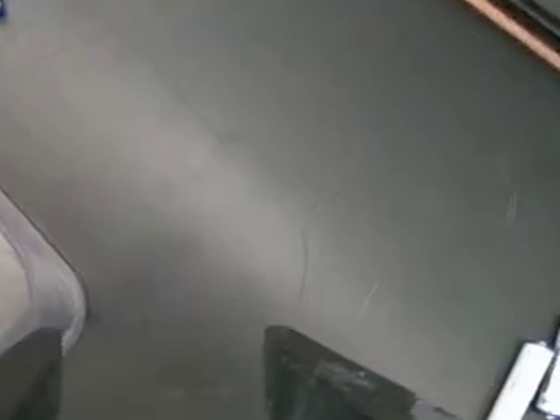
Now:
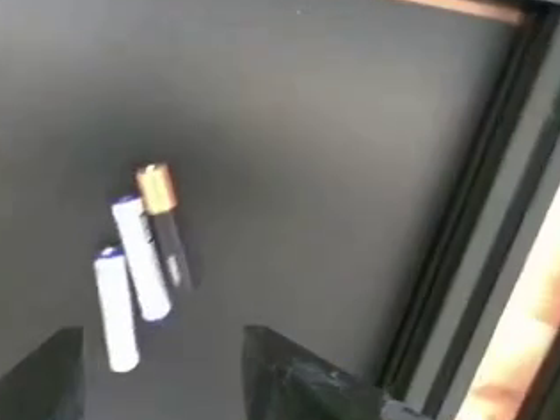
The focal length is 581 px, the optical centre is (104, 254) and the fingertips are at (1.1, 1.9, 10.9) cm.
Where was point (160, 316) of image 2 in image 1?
[555, 415]
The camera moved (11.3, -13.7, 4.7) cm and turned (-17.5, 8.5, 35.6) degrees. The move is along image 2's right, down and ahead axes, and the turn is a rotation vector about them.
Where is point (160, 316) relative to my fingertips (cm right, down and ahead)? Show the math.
Match in image 1: (555, 415)
Lens distortion: small
Corrected for the turn = (555, 415) rotated by (17.5, -8.5, -35.6) degrees = (402, -8)
Shift in y = -8 - 316 = -324 px
Pixels from centre = -8 - 254 = -262 px
Depth = (focal length · move down - pixels from centre · move ahead) / shift = (581 · (-13.7) - (-262) · 4.7) / (-324) = (-7959.7 - (-1231.4)) / (-324) = -6728.3 / (-324) = 20.8 cm
Right of the camera = (x - centre x) · depth / focal length = (160 - 104) · 20.8 / 581 = 2.0 cm
Down from the camera = (y - centre y) · depth / focal length = (316 - 254) · 20.8 / 581 = 2.2 cm
Offset = (right, down, depth) - fingertips = (2.0, 2.2, 20.8) - (1.1, 1.9, 10.9) = (0.9, 0.3, 9.9) cm
Would the fingertips close on that exact spot? no
